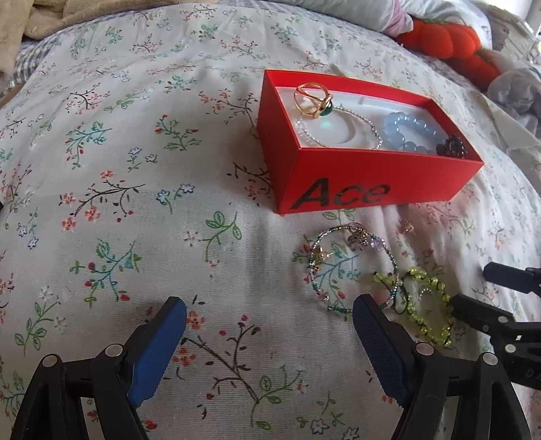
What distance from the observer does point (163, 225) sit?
13.6cm

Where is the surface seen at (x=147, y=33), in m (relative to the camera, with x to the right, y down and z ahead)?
(-0.214, -0.336, 0.289)

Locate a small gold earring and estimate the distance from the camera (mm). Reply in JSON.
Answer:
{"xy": [407, 226], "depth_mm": 179}

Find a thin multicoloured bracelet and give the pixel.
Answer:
(316,270)

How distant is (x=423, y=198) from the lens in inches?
7.25

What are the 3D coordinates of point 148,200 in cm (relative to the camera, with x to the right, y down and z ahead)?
(-7.6, -1.7, 14.0)

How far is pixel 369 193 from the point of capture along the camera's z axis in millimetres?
162

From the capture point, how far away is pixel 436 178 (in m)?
0.16

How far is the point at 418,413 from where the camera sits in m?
0.04

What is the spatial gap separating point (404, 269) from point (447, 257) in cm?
4.8

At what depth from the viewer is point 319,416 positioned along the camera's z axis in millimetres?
97

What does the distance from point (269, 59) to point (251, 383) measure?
0.39m

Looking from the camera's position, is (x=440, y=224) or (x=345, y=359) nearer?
(x=345, y=359)

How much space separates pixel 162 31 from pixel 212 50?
0.11 m

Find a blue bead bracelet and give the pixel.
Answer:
[405, 132]

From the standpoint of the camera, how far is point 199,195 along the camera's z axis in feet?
0.49

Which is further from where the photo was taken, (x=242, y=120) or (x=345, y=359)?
(x=242, y=120)

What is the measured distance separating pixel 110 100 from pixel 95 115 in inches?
1.05

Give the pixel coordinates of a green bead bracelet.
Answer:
[429, 304]

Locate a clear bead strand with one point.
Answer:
(338, 135)

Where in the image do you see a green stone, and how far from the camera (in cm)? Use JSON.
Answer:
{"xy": [326, 109], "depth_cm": 16.0}

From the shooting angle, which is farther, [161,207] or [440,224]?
[440,224]

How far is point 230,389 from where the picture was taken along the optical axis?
9.9 cm
